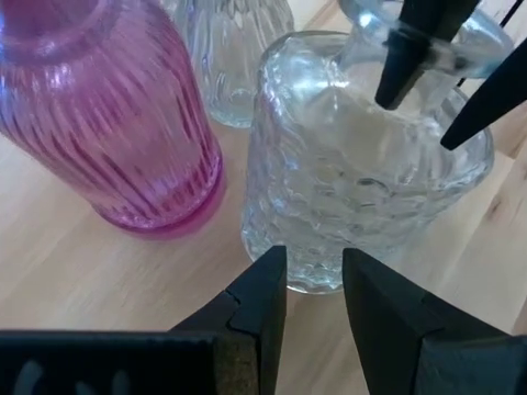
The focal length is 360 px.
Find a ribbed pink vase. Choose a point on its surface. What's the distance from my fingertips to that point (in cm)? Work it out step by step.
Where the fingertips would meet: pixel (320, 262), depth ≈ 11.0 cm
Ribbed pink vase: pixel (99, 110), depth ≈ 9.9 cm
Forward = object depth - fingertip depth = 9.9 - 11.0 = -1.1 cm
Right of the fingertips ≈ -6.3 cm
Down from the fingertips ≈ -4.4 cm
Total distance = √(forward² + right² + down²) = √((-1.1)² + (-6.3)² + (-4.4)²) = 7.8 cm
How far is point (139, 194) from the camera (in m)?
0.138
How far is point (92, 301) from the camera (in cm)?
16.2
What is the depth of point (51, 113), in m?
0.096
